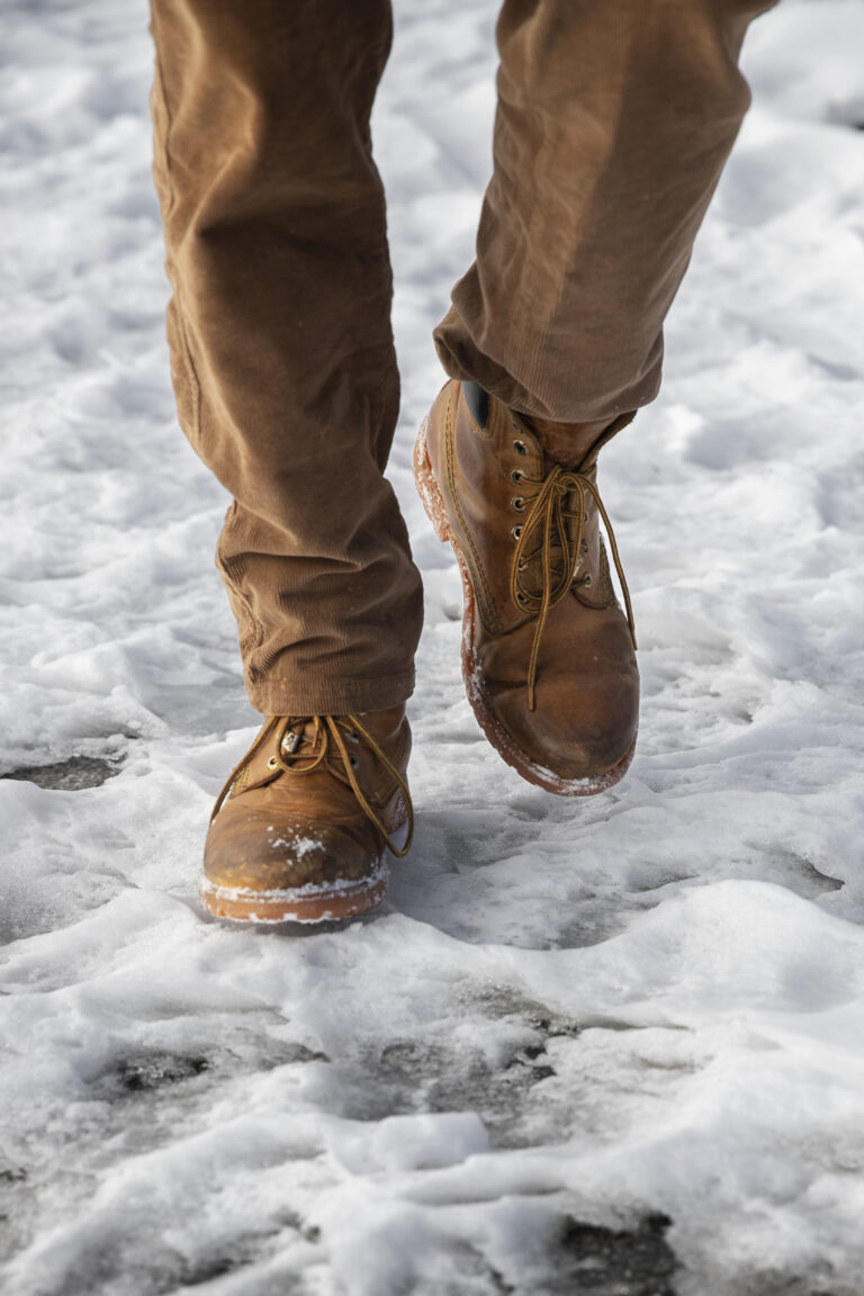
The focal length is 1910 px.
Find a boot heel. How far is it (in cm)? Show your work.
Location: (429, 486)
Edges: (421, 423), (442, 543)
Apparent size = √((442 - 421)² + (543 - 423)²) = 122 px
Real size ≈ 8.0 cm
Depth = focal length × real size / apparent size = 1910 × 8.0 / 122 = 125.2 cm
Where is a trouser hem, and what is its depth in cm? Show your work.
Location: (330, 695)
Edges: (249, 699), (413, 690)
Apparent size = √((413 - 249)² + (699 - 690)²) = 164 px
Real size ≈ 9.0 cm
Depth = focal length × real size / apparent size = 1910 × 9.0 / 164 = 104.8 cm
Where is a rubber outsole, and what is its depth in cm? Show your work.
Location: (471, 664)
Edges: (420, 425), (559, 793)
Apparent size = √((559 - 420)² + (793 - 425)²) = 393 px
Real size ≈ 23.7 cm
Depth = focal length × real size / apparent size = 1910 × 23.7 / 393 = 115.2 cm
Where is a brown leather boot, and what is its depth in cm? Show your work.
Location: (531, 594)
Edges: (473, 384), (590, 792)
Apparent size = √((590 - 473)² + (792 - 384)²) = 424 px
Real size ≈ 25.3 cm
Depth = focal length × real size / apparent size = 1910 × 25.3 / 424 = 114.0 cm
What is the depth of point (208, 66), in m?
0.898
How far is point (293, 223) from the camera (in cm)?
94.8
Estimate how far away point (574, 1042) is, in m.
0.935
